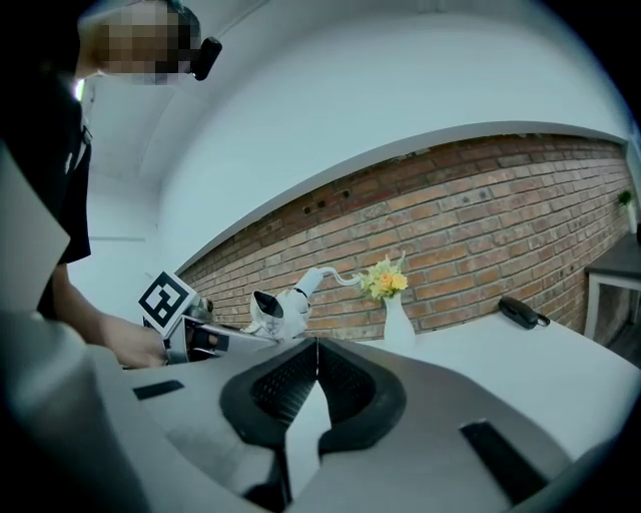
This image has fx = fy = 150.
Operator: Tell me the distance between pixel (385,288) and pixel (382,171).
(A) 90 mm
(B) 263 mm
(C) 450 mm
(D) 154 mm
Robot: C
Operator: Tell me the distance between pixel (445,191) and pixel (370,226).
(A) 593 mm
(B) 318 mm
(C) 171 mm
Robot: B
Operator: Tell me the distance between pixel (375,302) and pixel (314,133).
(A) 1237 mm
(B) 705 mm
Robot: B
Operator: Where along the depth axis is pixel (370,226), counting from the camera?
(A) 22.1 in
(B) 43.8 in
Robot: A
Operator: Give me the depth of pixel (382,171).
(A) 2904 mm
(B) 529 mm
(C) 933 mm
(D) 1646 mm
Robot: B
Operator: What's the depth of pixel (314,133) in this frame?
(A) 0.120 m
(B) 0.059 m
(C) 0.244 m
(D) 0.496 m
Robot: D
